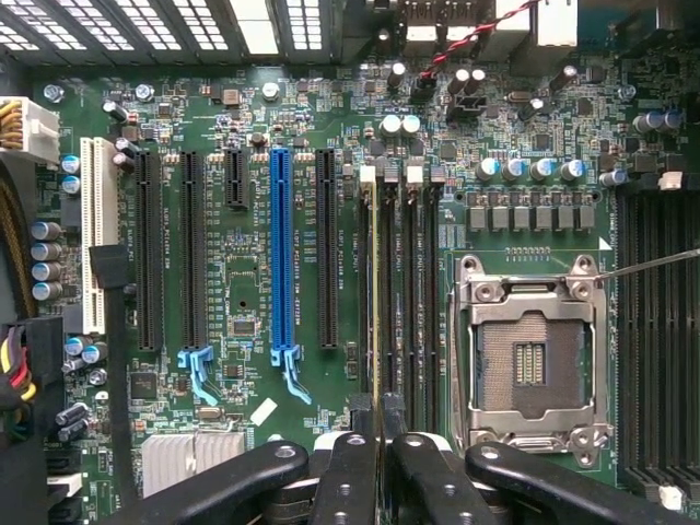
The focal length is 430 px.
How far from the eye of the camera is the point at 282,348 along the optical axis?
192mm

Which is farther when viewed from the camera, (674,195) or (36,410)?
(674,195)

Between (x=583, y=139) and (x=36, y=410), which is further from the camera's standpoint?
(x=583, y=139)

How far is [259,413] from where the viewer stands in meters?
0.20

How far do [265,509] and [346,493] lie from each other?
0.02 m

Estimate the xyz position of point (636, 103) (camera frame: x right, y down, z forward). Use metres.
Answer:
(0.140, -0.080, 0.207)

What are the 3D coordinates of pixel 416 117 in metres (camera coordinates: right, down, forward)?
(0.031, -0.068, 0.196)

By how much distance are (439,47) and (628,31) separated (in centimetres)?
9.0

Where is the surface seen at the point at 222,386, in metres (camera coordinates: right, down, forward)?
(-0.059, 0.056, 0.202)

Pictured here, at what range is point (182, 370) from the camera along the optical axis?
201 mm

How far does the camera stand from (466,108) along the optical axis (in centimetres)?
19.8

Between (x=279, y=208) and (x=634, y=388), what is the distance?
0.622 ft

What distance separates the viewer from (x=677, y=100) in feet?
0.68

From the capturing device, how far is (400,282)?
7.94 inches

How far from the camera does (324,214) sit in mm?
198

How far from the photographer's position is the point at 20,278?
0.19 metres

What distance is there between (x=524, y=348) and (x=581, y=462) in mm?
63

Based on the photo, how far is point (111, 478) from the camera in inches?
7.91

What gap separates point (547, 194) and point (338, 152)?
0.10 meters

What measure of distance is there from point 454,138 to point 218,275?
5.07 inches
